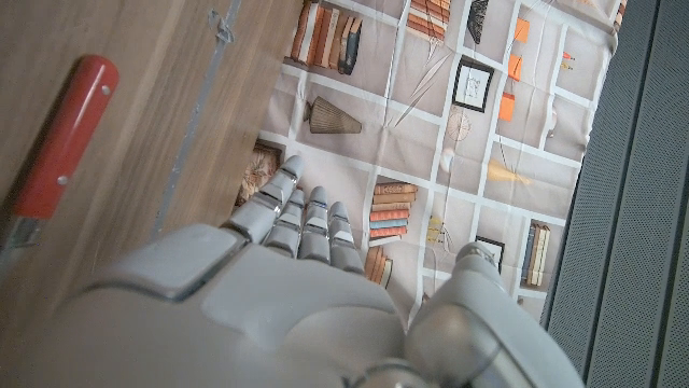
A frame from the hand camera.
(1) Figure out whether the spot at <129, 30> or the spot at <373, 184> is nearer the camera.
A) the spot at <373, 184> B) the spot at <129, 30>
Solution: B
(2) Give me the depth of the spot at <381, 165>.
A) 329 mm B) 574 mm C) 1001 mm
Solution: B
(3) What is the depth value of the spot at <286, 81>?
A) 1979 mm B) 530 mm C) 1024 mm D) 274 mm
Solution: B
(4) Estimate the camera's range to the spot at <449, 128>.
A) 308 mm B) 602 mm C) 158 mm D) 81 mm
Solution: B
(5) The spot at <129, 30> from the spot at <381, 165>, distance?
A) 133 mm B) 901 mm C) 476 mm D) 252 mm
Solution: C
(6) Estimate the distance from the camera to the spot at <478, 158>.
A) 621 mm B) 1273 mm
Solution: A
